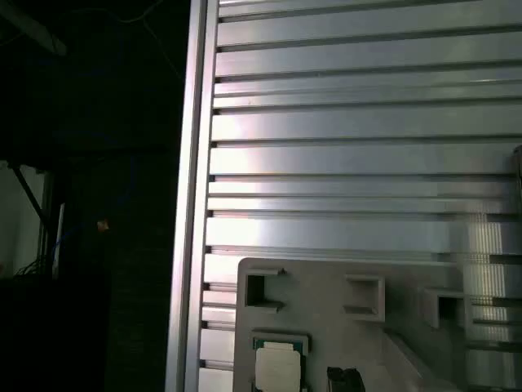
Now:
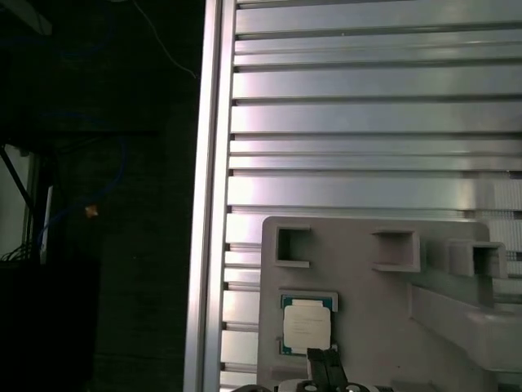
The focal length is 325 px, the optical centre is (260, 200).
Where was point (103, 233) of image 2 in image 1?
[113, 247]
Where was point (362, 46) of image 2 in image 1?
[341, 87]
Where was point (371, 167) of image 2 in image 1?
[349, 209]
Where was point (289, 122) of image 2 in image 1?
[268, 164]
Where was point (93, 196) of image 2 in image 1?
[104, 211]
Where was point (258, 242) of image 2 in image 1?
[235, 282]
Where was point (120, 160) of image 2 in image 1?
[130, 177]
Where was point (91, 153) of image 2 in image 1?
[103, 170]
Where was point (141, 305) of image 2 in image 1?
[149, 320]
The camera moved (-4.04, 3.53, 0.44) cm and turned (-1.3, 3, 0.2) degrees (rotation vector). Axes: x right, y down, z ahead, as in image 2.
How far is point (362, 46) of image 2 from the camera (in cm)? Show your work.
In image 1: (341, 87)
Lens distortion: small
With the camera's turn undone = (341, 87) rotated by (1.3, -3, -0.2) degrees = (323, 80)
Parallax in x = 323 - 362 = -39 px
Pixels from centre = 323 - 260 = 63 px
Depth = (focal length · move right - pixels from centre · move ahead) / parallax = (325 · (-4.04) - 63 · 0.44) / (-39) = (-1313 - 27.72) / (-39) = -1340.72 / (-39) = 34.4 cm
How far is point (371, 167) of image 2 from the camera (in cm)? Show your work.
In image 1: (349, 209)
Lens distortion: small
With the camera's turn undone = (349, 209) rotated by (1.3, -3, -0.2) degrees = (331, 201)
Parallax in x = 331 - 371 = -40 px
Pixels from centre = 331 - 260 = 71 px
Depth = (focal length · move right - pixels from centre · move ahead) / parallax = (325 · (-4.04) - 71 · 0.44) / (-40) = (-1313 - 31.24) / (-40) = -1344.24 / (-40) = 33.6 cm
